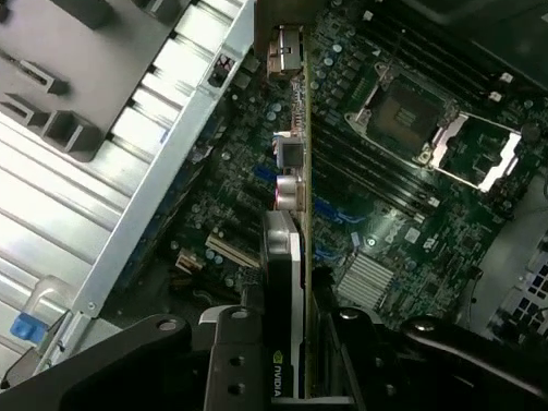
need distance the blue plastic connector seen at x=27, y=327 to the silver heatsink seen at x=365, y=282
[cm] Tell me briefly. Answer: Roughly 29.4 centimetres.
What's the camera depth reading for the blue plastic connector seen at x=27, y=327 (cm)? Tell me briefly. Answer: Roughly 27.3 centimetres.
